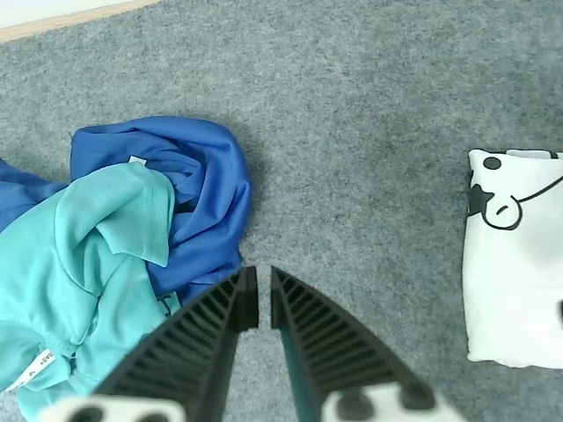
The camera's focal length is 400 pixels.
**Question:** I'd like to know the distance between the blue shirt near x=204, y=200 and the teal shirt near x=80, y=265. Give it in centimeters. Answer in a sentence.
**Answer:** The distance is about 8.7 centimetres.

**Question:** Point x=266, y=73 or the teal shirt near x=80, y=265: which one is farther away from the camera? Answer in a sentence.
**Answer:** The farther one is point x=266, y=73.

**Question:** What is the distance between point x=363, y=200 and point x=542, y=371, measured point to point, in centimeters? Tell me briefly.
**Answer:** About 17.0 centimetres, straight-line.

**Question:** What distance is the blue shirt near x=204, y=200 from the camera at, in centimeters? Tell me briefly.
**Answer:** Roughly 28.0 centimetres from the viewpoint.

